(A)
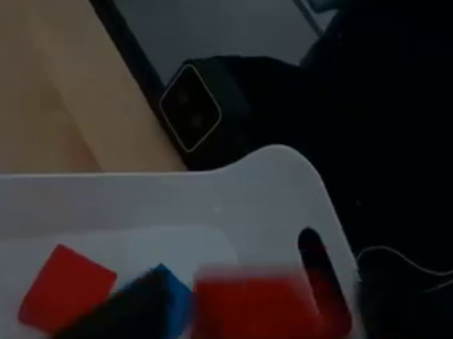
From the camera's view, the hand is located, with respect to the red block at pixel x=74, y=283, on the right.
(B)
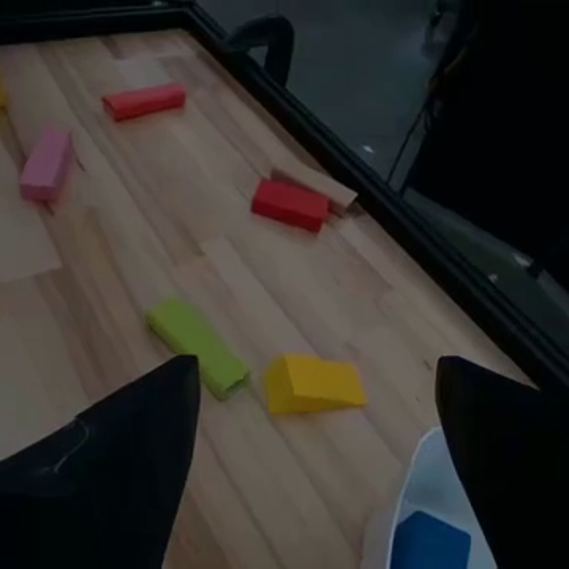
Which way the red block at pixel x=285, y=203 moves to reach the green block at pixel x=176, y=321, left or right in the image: left.
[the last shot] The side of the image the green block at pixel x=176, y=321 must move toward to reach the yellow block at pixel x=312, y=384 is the right.
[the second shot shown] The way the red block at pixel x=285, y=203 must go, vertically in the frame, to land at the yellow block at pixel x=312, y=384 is down.
